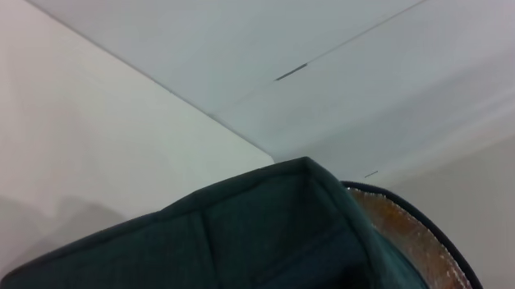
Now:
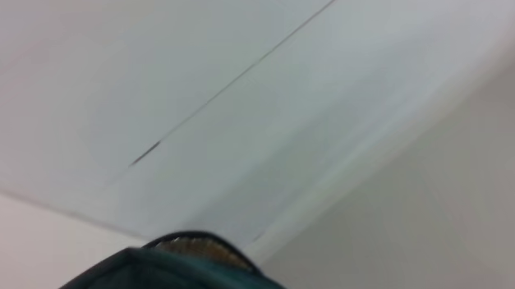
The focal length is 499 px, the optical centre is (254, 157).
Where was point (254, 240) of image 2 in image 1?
[363, 179]
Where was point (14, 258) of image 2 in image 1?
[160, 151]
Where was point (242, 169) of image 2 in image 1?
[378, 107]
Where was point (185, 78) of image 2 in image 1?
[355, 1]
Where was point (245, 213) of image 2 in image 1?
[364, 151]
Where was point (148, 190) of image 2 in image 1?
[282, 109]
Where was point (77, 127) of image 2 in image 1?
[237, 35]
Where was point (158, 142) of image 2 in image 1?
[307, 64]
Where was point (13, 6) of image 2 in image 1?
out of view
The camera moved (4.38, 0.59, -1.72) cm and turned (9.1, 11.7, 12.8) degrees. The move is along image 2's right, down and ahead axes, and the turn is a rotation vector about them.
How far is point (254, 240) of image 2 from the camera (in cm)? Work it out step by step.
Match in image 1: (363, 179)
Lens distortion: small
Corrected for the turn = (363, 179) rotated by (-9.1, -11.7, -12.8) degrees = (272, 244)
Shift in x = 272 - 254 = 18 px
Pixels from centre = 272 - 254 = 18 px
Depth = (focal length × move right - pixels from centre × move ahead) / shift = (499 × 4.38 - 18 × (-1.72)) / 18 = (2185.62 - (-30.96)) / 18 = 2216.58 / 18 = 123.1 cm
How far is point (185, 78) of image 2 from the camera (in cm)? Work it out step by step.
Match in image 1: (355, 1)
Lens distortion: small
Corrected for the turn = (355, 1) rotated by (-9.1, -11.7, -12.8) degrees = (224, 79)
Shift in x = 224 - 185 = 39 px
Pixels from centre = 224 - 254 = -30 px
Depth = (focal length × move right - pixels from centre × move ahead) / shift = (499 × 4.38 - (-30) × (-1.72)) / 39 = (2185.62 - 51.6) / 39 = 2134.02 / 39 = 54.7 cm
